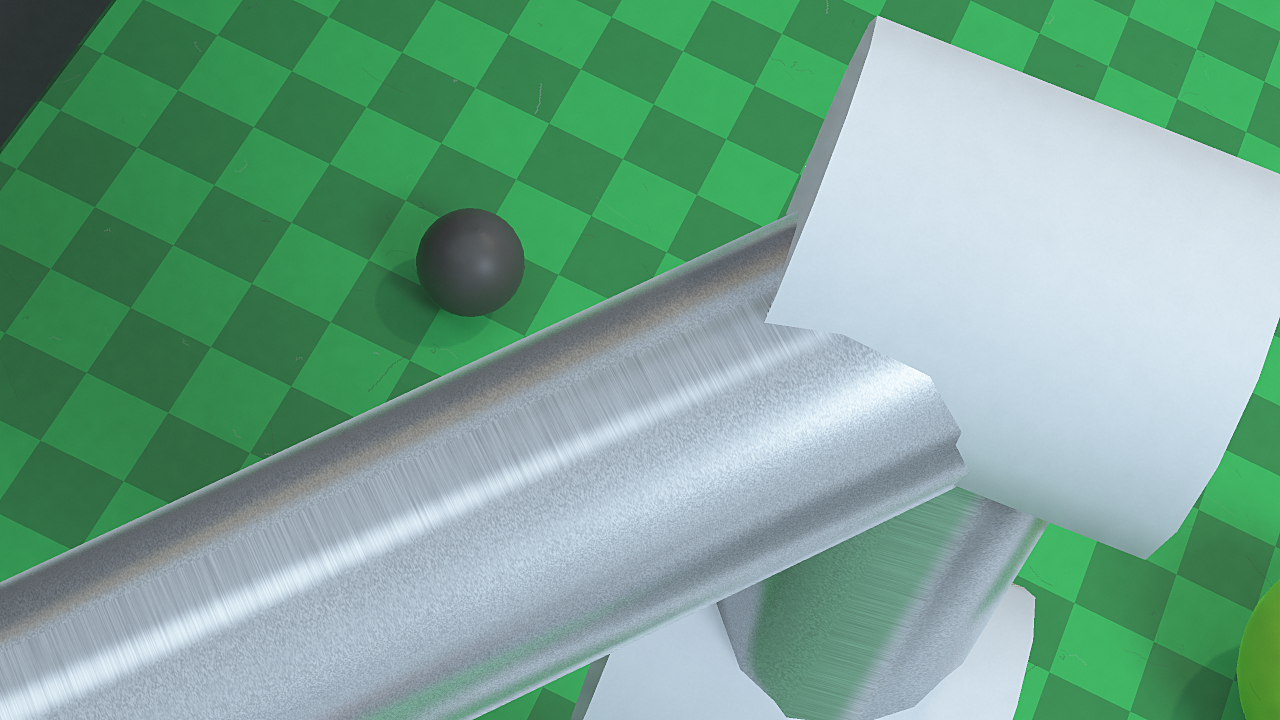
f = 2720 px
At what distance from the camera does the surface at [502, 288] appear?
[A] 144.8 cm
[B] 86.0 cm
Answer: [B] 86.0 cm
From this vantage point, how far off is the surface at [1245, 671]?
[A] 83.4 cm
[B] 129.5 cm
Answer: [A] 83.4 cm
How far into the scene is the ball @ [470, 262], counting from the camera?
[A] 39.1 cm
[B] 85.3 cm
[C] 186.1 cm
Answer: [B] 85.3 cm
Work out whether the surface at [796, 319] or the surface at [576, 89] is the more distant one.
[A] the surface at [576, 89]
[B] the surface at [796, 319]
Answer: [A] the surface at [576, 89]
